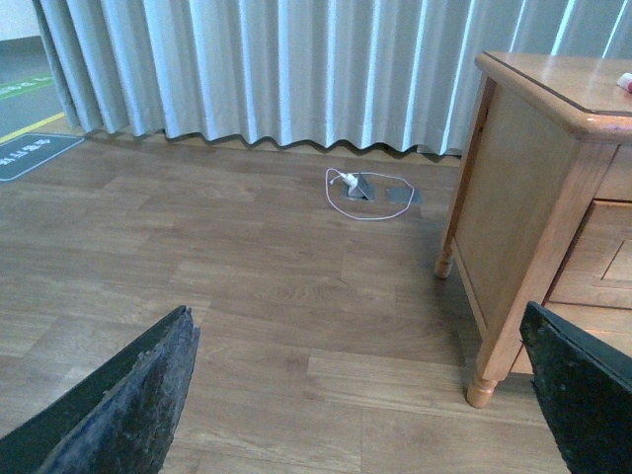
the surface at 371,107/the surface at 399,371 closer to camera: surface at 399,371
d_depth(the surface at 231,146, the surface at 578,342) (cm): 163.3
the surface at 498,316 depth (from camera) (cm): 58.5
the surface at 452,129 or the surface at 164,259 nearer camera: surface at 164,259
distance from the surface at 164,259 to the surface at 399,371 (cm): 65.3
